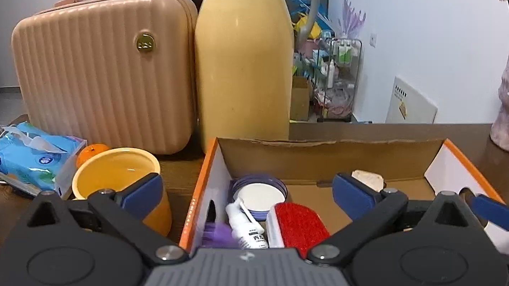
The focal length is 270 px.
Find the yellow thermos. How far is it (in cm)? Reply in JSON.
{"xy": [246, 57], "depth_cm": 32.3}
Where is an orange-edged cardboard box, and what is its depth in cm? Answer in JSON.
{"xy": [328, 157], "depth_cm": 32.3}
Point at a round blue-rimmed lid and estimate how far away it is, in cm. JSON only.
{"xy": [260, 194], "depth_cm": 31.1}
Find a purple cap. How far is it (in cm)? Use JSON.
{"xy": [219, 232], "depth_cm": 23.3}
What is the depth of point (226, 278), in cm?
5.0
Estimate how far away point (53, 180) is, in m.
0.25
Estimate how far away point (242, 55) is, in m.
0.32
